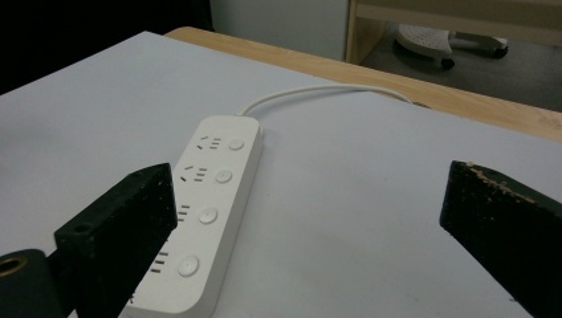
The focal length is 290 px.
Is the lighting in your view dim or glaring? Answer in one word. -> Dim
For this image, determine the depth of the spot located at column 212, row 199. [m] -> approximately 0.237 m
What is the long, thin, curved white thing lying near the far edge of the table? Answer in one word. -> Cable
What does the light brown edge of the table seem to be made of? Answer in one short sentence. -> It seems to be made of wood or a wood-look laminate.
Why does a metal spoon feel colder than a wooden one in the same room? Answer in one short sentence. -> Metal conducts heat away from your hand faster than wood does.
Calculate the distance from the point at column 183, row 212 to the spot located at column 212, row 199. [m] -> approximately 0.025 m
How far is it from the point at column 211, row 139 over to the point at column 529, row 206 (m)? -> approximately 0.259 m
Of the point at column 513, row 76 and the point at column 301, row 60, which lies nearer to the camera? -> the point at column 301, row 60
